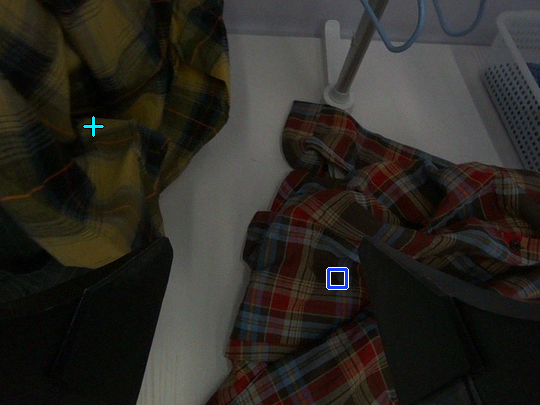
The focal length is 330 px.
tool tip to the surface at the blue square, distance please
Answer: 30.2 cm away.
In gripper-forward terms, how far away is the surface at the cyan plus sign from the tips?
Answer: 19.6 cm ahead.
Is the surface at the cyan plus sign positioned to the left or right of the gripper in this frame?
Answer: Looks like left.
